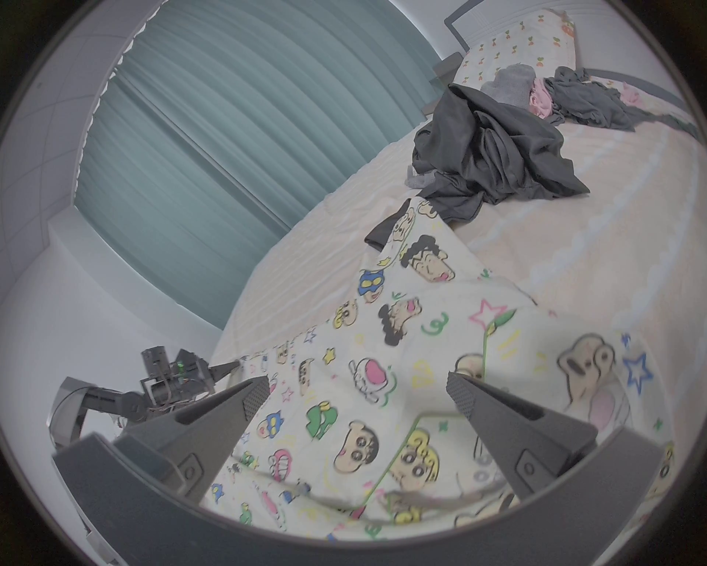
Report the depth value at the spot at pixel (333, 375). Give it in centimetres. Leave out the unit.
20.2
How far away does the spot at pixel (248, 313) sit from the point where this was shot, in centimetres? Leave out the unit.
69.7
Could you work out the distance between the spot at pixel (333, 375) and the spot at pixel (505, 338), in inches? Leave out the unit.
6.8
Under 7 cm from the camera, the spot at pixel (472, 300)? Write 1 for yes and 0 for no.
0
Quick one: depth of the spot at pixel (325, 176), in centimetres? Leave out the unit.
123.5
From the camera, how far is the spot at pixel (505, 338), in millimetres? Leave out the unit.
99
